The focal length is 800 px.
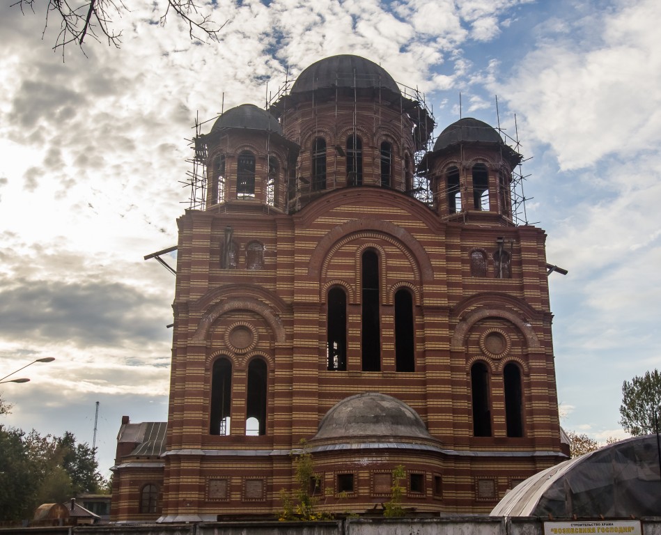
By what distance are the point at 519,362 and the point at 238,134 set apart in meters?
15.1

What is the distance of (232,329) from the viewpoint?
31.0 metres

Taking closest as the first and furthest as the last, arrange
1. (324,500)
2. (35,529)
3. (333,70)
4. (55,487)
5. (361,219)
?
(35,529), (324,500), (361,219), (333,70), (55,487)

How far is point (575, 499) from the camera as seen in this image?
631 inches

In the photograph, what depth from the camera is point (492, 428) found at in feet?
102

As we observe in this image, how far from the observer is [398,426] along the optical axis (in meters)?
28.3

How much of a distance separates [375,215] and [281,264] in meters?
4.47

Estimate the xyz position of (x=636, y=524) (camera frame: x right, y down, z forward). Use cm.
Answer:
(541, 454, 1417)

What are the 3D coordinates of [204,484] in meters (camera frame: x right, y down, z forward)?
(-4.57, 7.87, 29.12)

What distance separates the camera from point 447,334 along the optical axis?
31.6 metres

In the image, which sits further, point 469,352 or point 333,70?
point 333,70

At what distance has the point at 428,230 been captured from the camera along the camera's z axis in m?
33.2

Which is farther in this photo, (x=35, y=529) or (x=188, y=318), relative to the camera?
(x=188, y=318)

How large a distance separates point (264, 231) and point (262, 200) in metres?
2.11

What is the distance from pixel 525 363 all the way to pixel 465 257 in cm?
496

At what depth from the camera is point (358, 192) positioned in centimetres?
3322

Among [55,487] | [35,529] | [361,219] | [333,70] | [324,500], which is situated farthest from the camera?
[55,487]

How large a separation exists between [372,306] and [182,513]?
11.0m

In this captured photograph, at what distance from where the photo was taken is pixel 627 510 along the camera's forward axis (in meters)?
16.2

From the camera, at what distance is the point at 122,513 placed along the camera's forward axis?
114 ft

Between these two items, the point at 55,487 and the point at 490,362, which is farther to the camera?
the point at 55,487

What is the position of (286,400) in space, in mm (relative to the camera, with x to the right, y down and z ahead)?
(-1648, 5009, 30156)

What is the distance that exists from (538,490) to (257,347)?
16.2m
